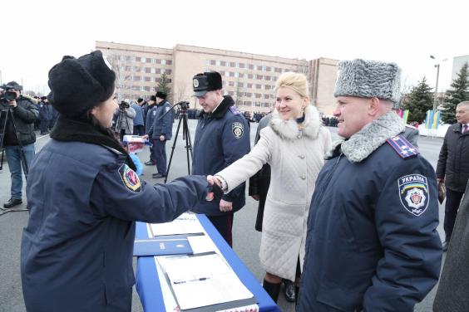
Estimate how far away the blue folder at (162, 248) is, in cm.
213.3
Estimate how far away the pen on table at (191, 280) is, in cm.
172.2
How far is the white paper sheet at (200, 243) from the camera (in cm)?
221.9
